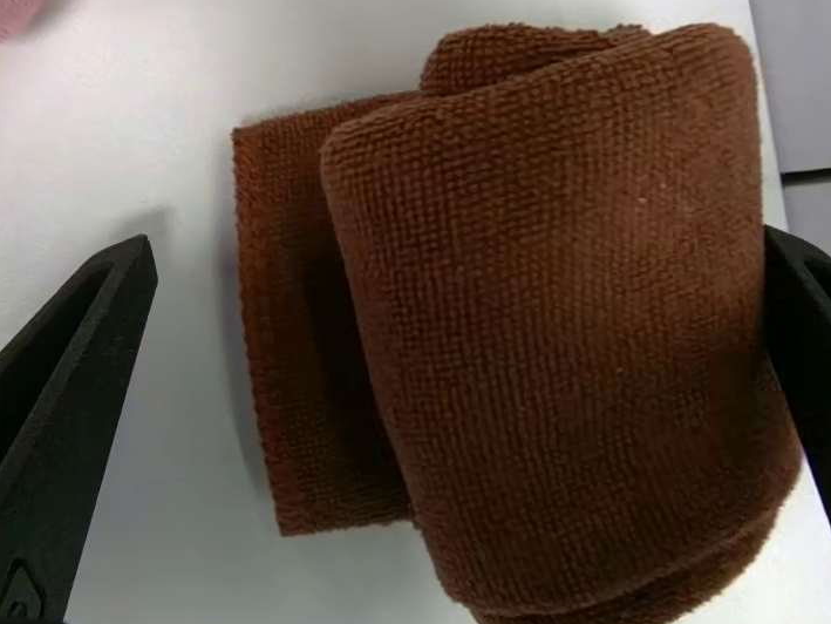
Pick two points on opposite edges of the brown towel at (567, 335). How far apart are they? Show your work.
Physical size: about 8.3 cm
Edge pixels: (252, 373), (759, 313)
Size in pixels = sqrt((759 - 252)^2 + (373 - 313)^2) = 511 px
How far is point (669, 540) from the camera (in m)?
0.11
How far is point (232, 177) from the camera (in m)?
0.14
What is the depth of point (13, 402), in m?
0.09
